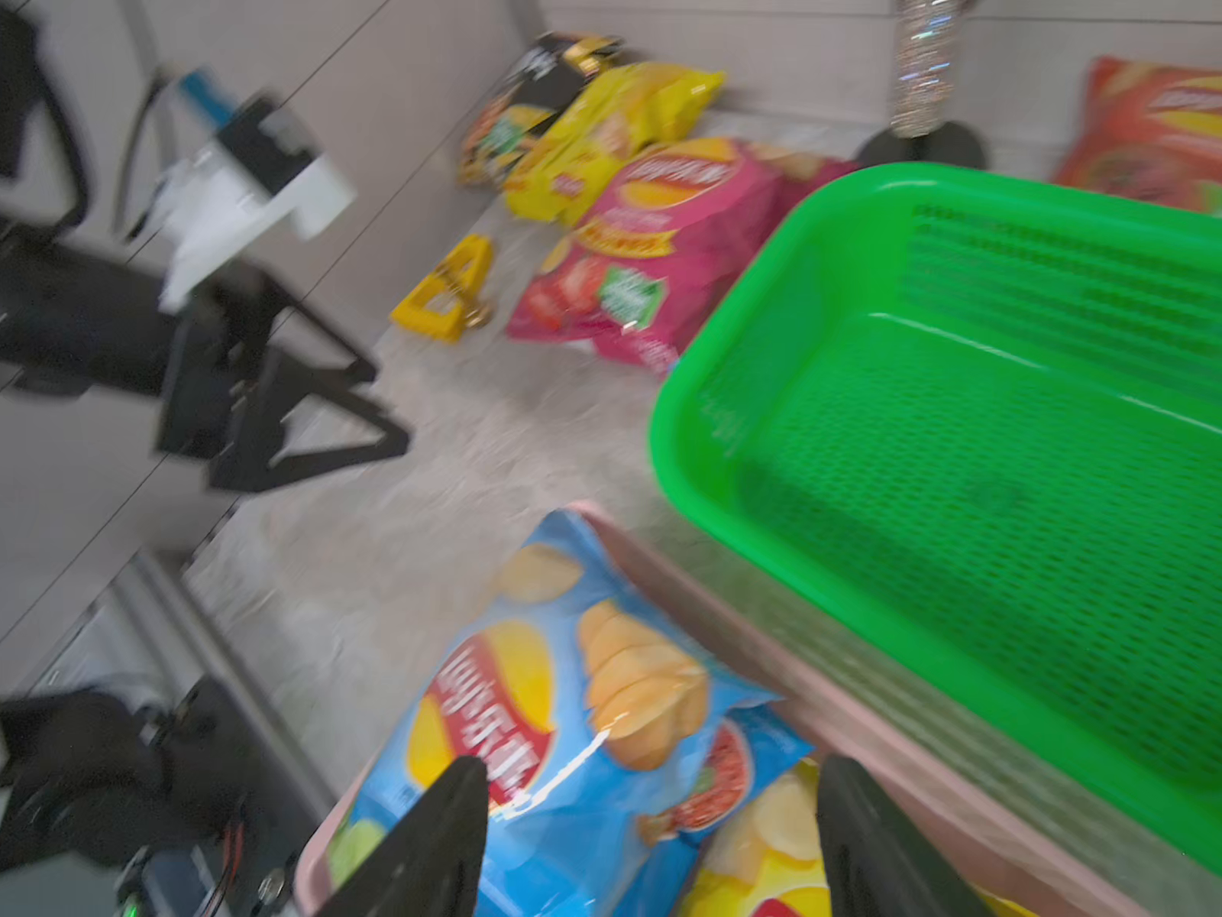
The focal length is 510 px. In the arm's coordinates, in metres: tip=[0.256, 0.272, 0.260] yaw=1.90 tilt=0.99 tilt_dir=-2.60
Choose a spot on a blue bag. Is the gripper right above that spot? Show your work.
Blue bag: pixel (560, 715)
Spot straight below the gripper: (763, 781)
Offset right in the picture ≈ -0.070 m
Offset up in the picture ≈ 0.021 m
Picture right, in the arm's axes = (cos(yaw), sin(yaw)) = (cos(1.90), sin(1.90)) = (-0.323, 0.946)
Picture up, in the arm's axes = (-sin(yaw), cos(yaw)) = (-0.946, -0.323)
Move = offset right * picture right + offset up * picture up = -0.070 * (-0.323, 0.946) + 0.021 * (-0.946, -0.323) = (0.003, -0.073) m
Target = tip + move = (0.256, 0.272) + (0.003, -0.073) = (0.259, 0.199) m
Distance to move = sqrt(0.003^2 + (-0.073)^2) = 0.073 m
Lined up (within 0.02 m)? 0.073 >= 0.02, so no
